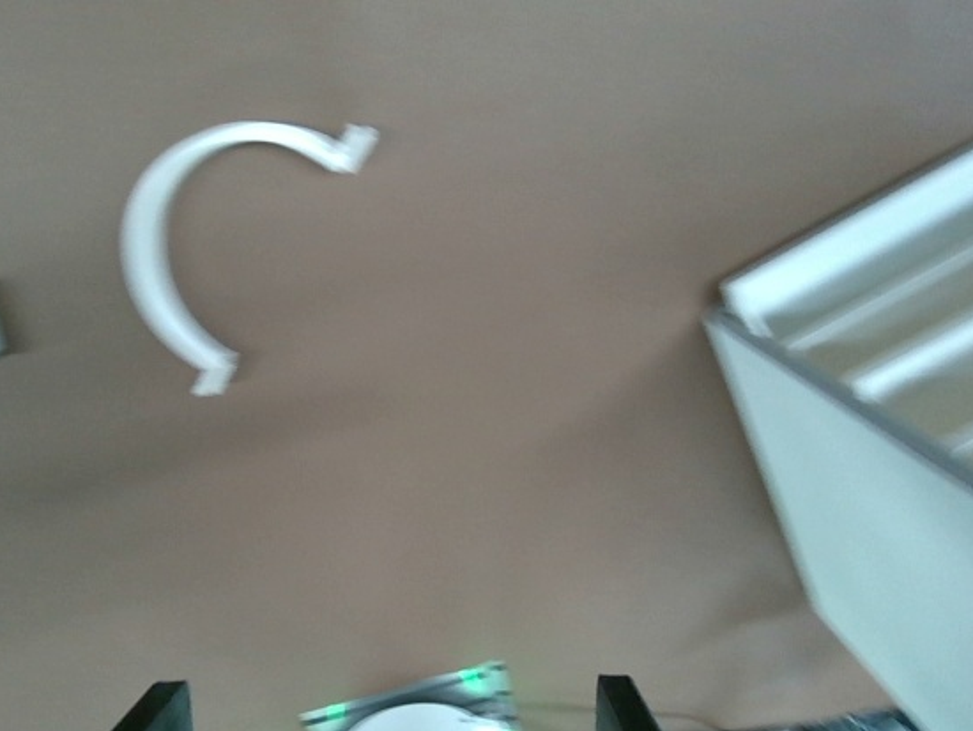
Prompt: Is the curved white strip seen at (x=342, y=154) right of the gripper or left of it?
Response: left

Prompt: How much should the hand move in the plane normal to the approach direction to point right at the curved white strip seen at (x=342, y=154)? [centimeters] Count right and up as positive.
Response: -4.9, 20.5

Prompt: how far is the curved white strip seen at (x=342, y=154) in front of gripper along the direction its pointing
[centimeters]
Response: 26.2

